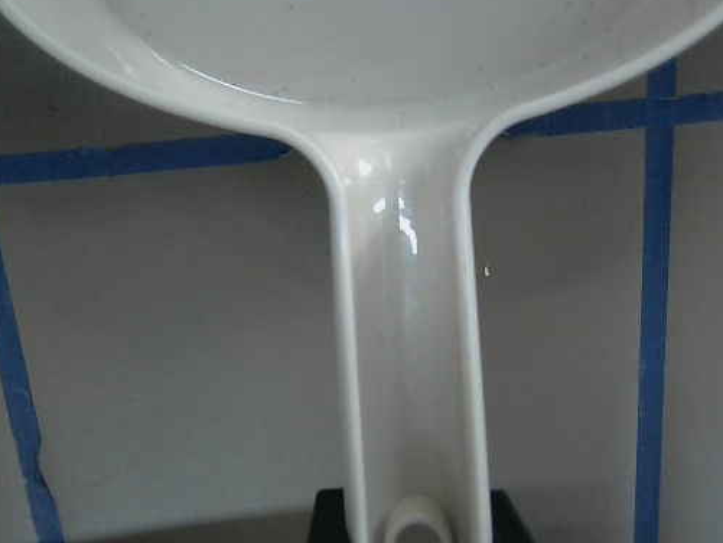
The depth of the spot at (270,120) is 15.5cm.
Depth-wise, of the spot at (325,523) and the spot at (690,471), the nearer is the spot at (325,523).
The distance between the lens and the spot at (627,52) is 15.8cm.
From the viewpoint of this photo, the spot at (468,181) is 14.7cm away.
